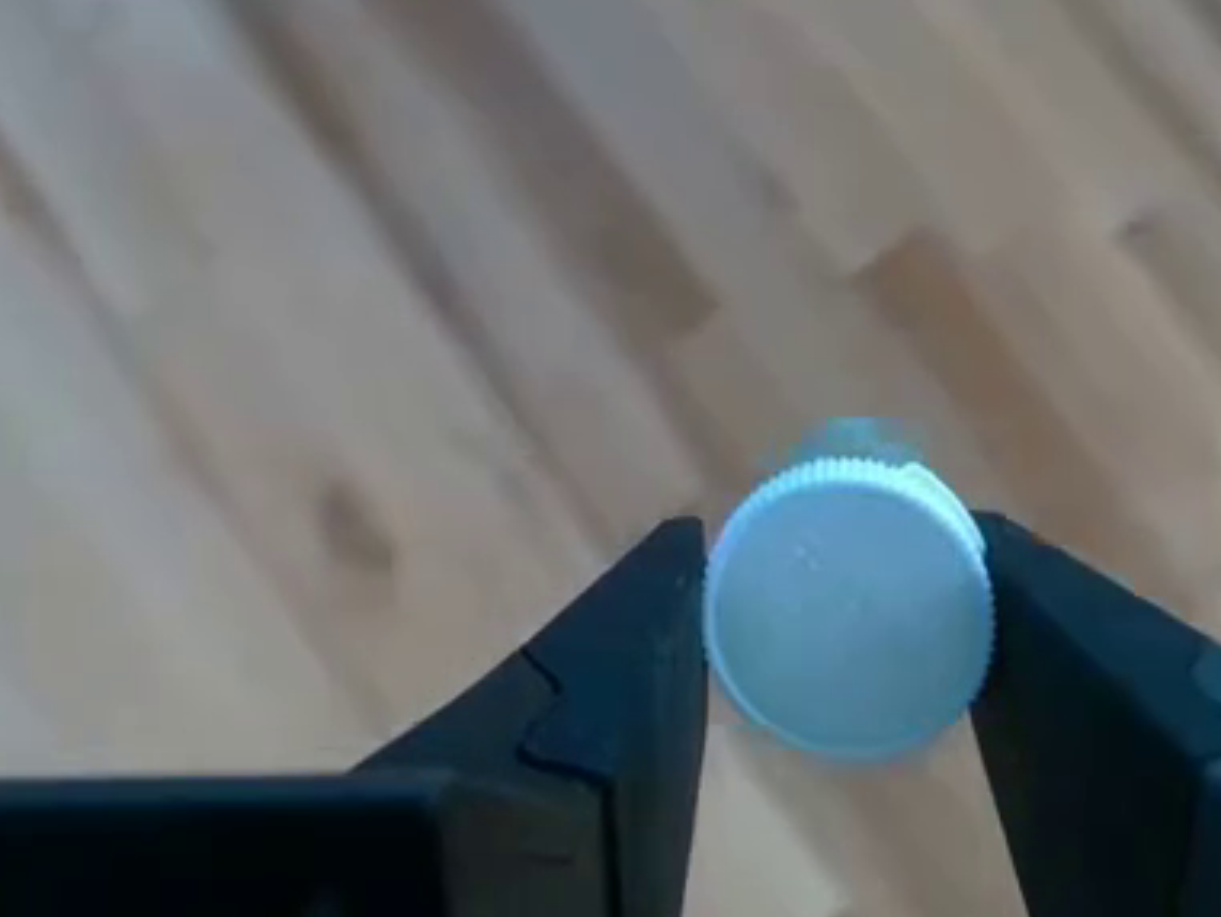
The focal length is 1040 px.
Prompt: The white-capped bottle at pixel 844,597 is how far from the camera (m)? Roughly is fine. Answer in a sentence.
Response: The estimated depth of the white-capped bottle at pixel 844,597 from the camera is 0.09m.

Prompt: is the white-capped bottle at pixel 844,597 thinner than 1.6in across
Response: yep

